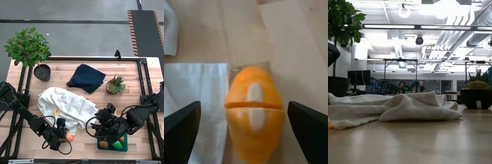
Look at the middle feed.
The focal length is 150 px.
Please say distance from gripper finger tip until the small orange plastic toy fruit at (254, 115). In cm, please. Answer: ~1.7 centimeters.
